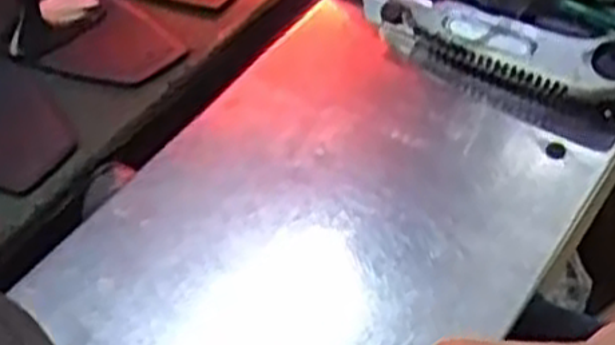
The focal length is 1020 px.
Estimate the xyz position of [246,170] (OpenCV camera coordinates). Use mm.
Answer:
(-31, -1, 515)

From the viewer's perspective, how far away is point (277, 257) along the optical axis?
0.49 m

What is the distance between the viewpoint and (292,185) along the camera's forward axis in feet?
1.69

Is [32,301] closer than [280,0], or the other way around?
[32,301]

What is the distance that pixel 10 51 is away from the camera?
1.973 feet

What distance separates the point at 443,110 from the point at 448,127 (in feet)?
0.05

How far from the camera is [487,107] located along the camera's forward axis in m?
0.57

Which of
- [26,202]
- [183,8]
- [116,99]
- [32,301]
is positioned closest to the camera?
[32,301]

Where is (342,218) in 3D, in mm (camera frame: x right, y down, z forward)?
(17, 23, 500)

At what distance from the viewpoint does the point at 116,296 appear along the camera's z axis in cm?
45.7

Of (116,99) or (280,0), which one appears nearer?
(116,99)

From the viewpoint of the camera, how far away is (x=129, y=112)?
57.1 cm

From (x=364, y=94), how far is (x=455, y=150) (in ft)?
0.21

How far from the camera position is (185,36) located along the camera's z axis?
60.9 cm

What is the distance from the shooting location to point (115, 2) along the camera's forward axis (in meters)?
0.63

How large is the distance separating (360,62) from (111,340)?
235 millimetres

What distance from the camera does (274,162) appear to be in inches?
20.62

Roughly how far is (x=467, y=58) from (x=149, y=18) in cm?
18.9

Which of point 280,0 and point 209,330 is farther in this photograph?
point 280,0

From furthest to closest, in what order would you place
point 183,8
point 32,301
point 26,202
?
point 183,8 → point 26,202 → point 32,301

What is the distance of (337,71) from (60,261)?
0.20m

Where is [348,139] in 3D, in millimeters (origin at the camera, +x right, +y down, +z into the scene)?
(22, -18, 551)

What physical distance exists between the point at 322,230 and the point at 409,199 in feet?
0.17
